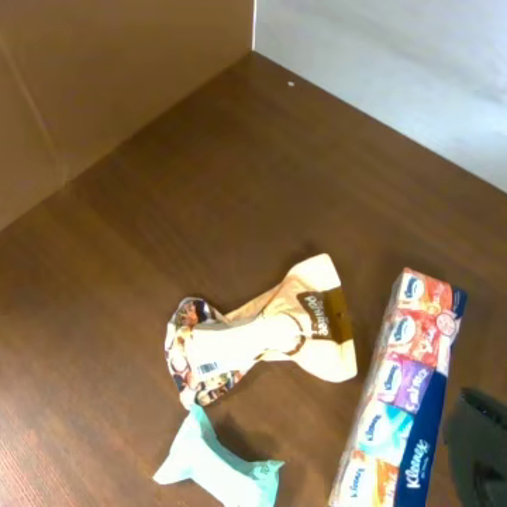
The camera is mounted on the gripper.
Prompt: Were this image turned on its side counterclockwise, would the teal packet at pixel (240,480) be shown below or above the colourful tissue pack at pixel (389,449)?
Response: below

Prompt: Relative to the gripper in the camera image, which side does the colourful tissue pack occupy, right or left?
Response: right

